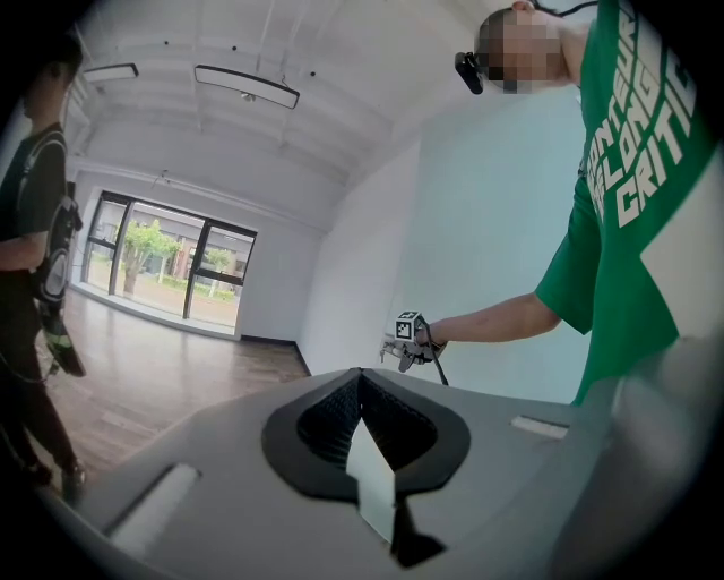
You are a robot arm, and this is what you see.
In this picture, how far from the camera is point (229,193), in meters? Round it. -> 2.0
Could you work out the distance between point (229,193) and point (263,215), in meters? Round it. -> 0.6
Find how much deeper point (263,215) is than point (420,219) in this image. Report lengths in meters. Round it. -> 1.4
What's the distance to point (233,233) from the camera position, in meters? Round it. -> 2.4
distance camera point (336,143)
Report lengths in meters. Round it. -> 2.2
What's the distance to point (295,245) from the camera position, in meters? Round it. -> 2.7
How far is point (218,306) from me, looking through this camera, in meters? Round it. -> 2.4
